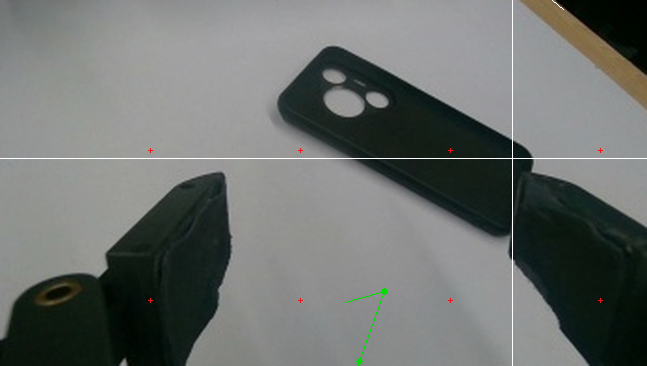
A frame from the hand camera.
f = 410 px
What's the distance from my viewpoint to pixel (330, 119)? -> About 26.0 centimeters from the camera.
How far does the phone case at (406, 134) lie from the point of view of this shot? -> 26.8 centimeters or so.
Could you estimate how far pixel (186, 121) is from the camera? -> Somewhere near 24.3 centimeters.
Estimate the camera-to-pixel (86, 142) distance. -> About 22.2 centimeters from the camera.
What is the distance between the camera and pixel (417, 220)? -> Somewhere near 23.5 centimeters.
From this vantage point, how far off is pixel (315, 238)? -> I'd say 21.6 centimeters.
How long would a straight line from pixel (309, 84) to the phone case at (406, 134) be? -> About 7.3 centimeters.
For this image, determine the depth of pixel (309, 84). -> Depth: 27.2 centimeters.
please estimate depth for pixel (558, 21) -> It's about 44.5 centimeters away.
